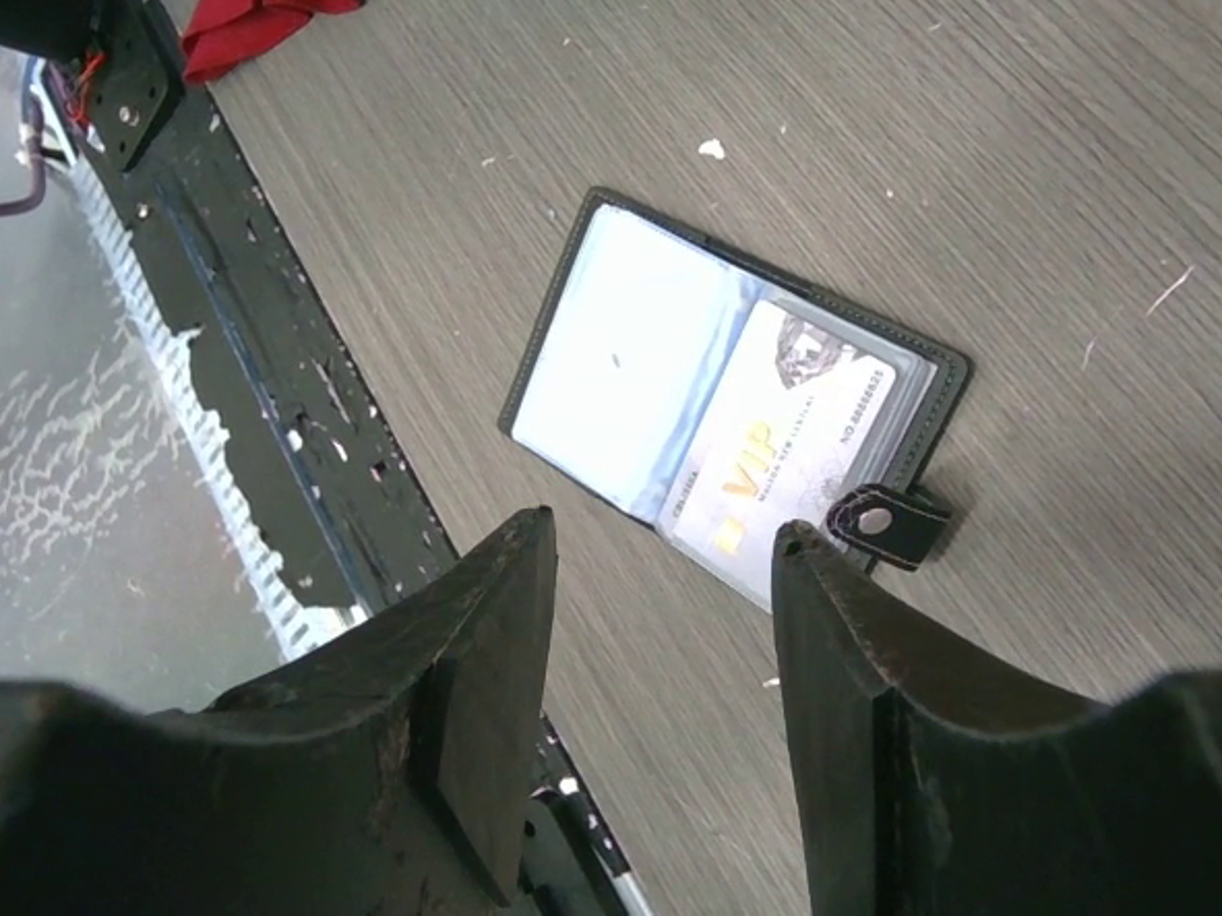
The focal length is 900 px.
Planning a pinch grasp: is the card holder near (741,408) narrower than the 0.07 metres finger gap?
No.

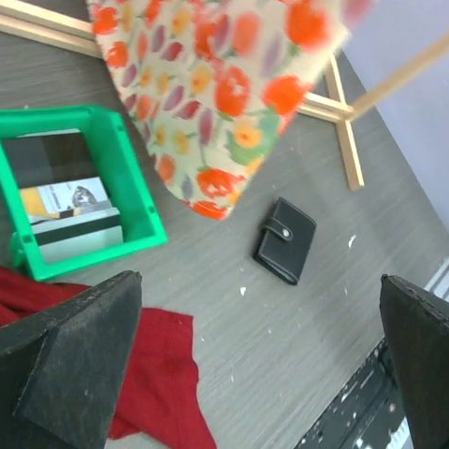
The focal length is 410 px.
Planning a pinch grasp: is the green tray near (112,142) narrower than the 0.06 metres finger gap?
No.

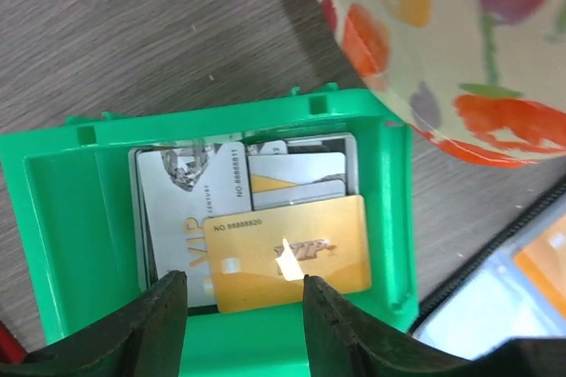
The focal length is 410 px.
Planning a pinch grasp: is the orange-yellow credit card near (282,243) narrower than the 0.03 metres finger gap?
No.

